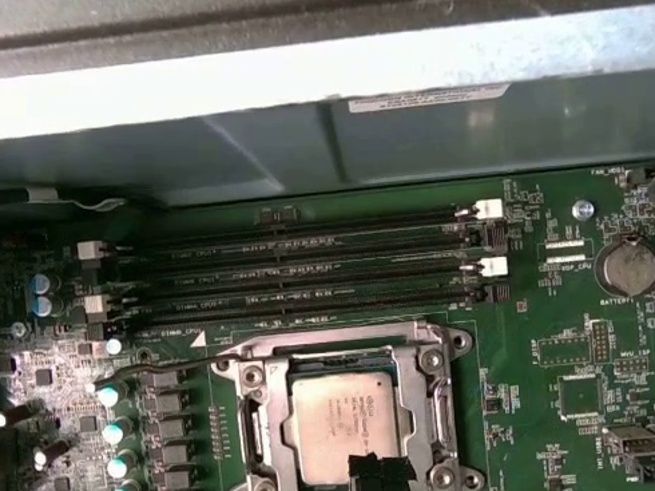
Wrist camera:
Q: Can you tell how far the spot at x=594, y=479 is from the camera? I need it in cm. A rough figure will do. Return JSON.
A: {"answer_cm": 20}
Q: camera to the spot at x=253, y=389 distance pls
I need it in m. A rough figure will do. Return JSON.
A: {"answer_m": 0.20}
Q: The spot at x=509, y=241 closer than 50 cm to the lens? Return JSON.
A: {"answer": true}
